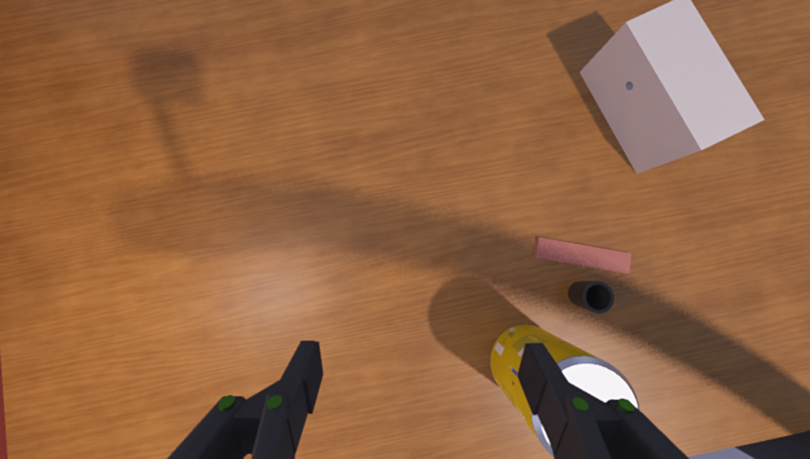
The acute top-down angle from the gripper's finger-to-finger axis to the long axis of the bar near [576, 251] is 9 deg.
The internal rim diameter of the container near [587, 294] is 24 millimeters.
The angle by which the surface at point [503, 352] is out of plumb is 0 deg.
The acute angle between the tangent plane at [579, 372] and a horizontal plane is 0 deg.
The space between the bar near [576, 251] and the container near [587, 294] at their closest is 15 millimeters.
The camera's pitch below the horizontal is 84 deg.
